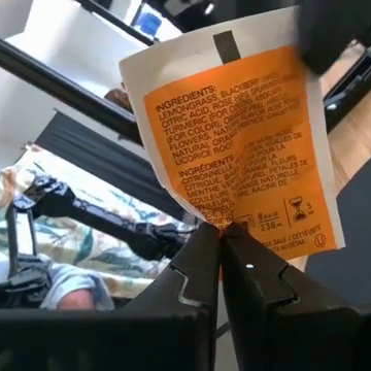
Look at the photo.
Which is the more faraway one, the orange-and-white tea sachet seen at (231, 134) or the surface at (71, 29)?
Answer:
The surface at (71, 29)
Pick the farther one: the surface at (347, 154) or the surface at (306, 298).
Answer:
The surface at (347, 154)
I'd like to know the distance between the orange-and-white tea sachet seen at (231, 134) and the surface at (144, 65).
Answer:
Around 3.4 cm
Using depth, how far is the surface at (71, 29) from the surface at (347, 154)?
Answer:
Around 419.2 cm
